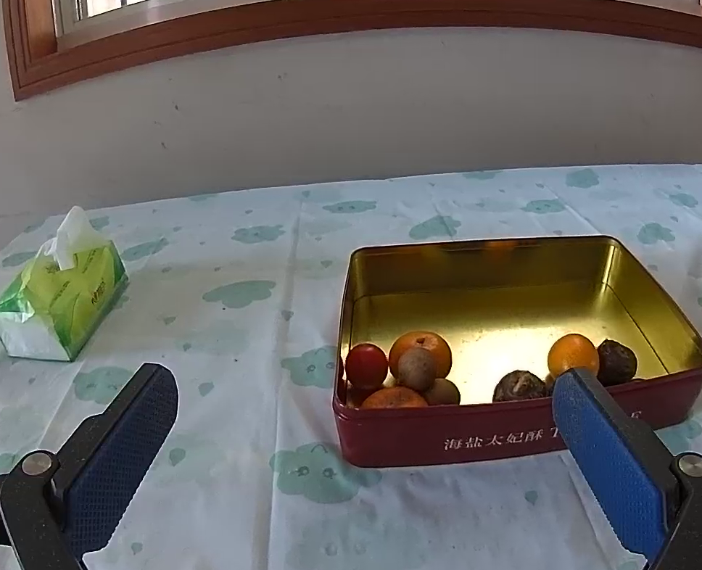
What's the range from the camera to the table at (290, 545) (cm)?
approx. 20.8 cm
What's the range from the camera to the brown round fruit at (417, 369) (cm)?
approx. 26.1 cm
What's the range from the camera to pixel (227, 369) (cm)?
approx. 33.2 cm
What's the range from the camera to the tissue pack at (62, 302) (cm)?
approx. 33.8 cm
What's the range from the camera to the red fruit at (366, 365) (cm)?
approx. 29.1 cm
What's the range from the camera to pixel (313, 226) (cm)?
approx. 53.3 cm
